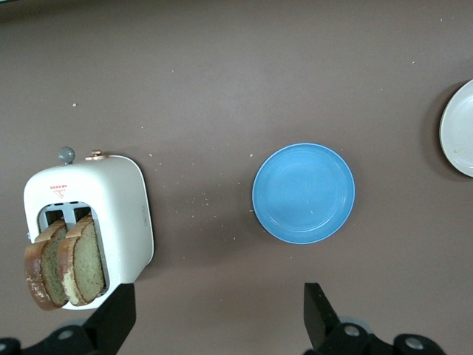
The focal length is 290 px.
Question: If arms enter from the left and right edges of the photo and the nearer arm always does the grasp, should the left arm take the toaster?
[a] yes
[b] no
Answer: a

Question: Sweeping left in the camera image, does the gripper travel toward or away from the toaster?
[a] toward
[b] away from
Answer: a

